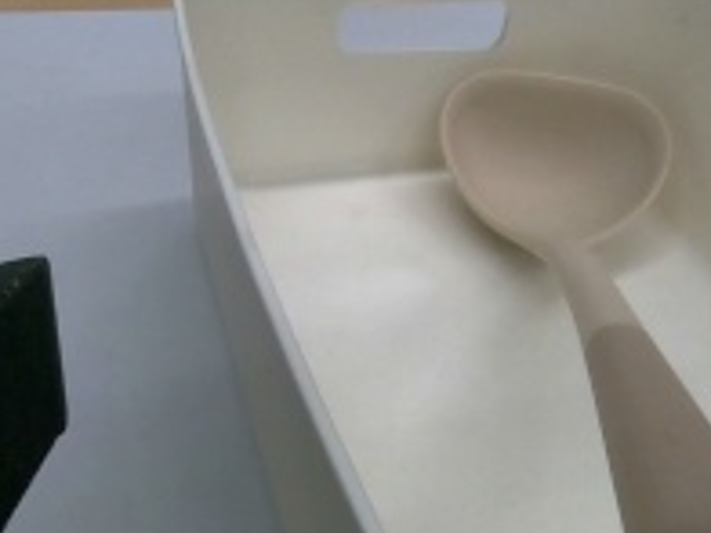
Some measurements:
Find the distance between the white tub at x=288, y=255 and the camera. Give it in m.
It's 0.282 m away.
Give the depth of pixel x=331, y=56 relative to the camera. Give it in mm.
I'd estimate 292 mm.
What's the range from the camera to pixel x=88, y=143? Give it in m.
That's 0.324 m.
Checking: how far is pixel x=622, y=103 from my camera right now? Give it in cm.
Estimated at 30.7 cm.
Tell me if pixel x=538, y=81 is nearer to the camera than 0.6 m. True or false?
True
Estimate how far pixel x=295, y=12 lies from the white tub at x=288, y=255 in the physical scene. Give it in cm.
About 8.6 cm, straight-line.
